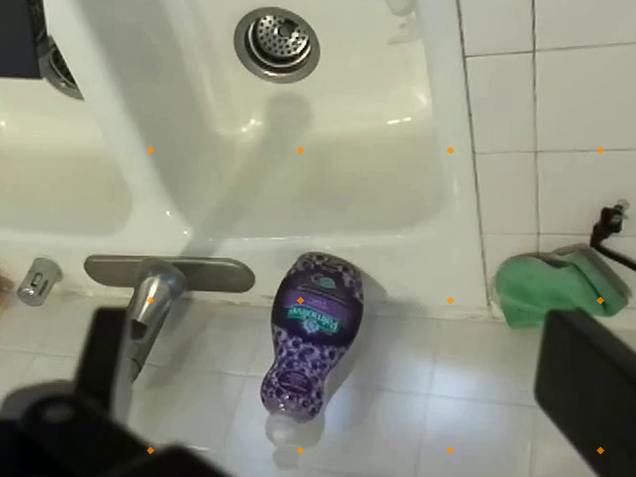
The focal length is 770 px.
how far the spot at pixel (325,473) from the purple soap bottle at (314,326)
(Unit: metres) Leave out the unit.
0.165
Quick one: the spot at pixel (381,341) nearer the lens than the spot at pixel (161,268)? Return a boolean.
false
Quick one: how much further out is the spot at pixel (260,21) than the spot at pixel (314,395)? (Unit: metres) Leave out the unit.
0.146
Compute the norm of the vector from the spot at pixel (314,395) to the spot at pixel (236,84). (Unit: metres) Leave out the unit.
0.457
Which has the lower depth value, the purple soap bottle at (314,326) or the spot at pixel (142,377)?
purple soap bottle at (314,326)
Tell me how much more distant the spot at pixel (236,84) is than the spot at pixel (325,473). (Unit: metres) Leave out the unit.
0.186
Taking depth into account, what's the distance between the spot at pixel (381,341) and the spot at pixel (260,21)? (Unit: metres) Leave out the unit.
0.433
